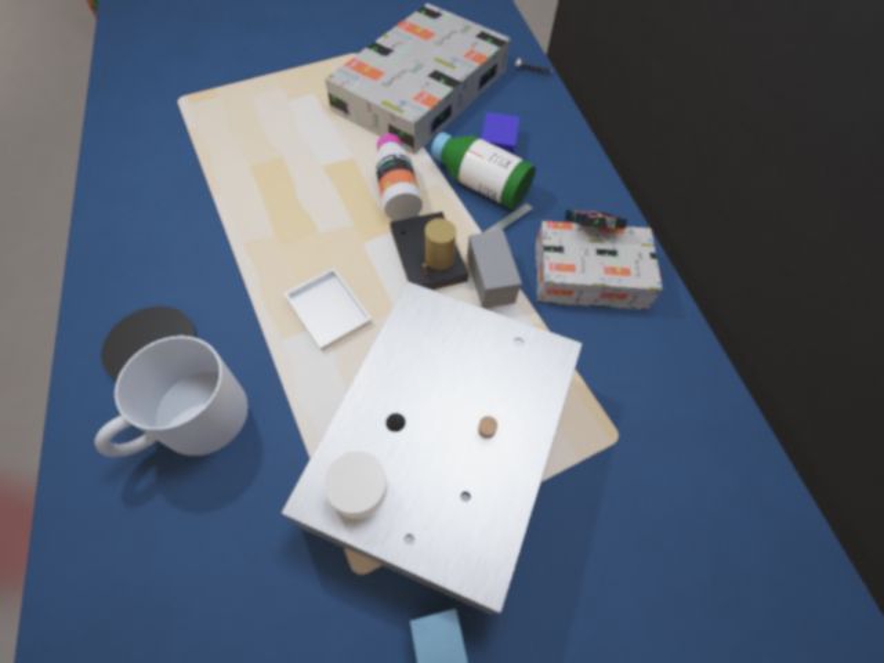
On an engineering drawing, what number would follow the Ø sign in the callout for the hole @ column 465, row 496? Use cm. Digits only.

1

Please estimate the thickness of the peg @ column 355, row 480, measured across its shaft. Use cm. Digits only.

4

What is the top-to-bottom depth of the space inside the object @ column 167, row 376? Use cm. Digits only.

6

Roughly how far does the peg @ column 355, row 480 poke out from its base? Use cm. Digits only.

2

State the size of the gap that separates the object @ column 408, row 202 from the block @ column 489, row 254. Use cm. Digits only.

7

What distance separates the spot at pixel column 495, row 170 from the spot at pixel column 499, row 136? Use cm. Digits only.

9

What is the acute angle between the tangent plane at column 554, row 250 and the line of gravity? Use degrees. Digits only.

90

